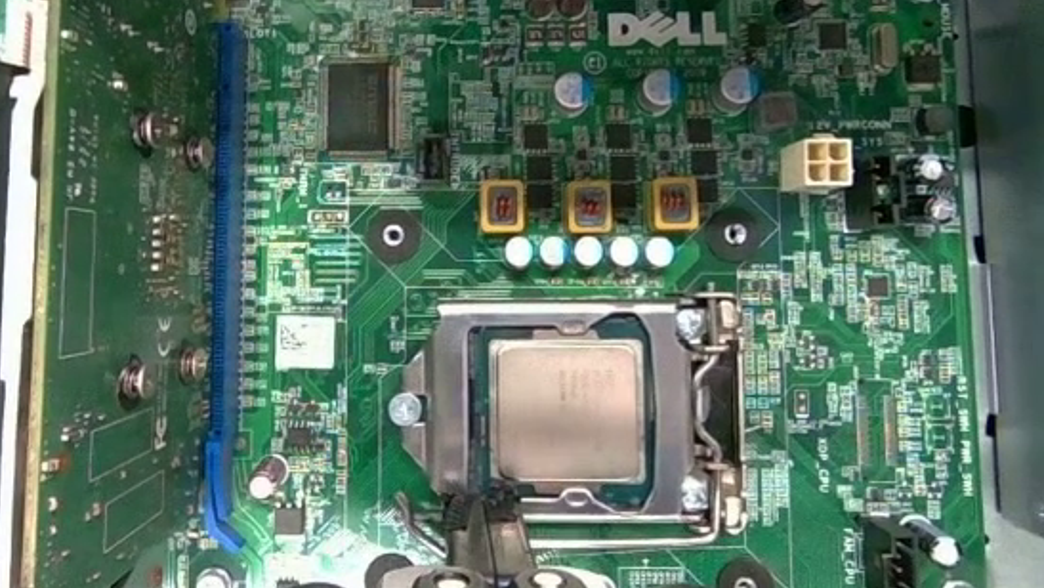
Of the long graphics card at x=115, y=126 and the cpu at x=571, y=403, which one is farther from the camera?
The cpu.
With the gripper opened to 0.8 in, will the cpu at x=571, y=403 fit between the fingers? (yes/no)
No.
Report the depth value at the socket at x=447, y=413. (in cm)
Roughly 16.1 cm.
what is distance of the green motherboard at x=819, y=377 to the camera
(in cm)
Roughly 16.1 cm.
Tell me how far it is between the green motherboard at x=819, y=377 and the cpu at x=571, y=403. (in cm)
Roughly 5.4 cm.
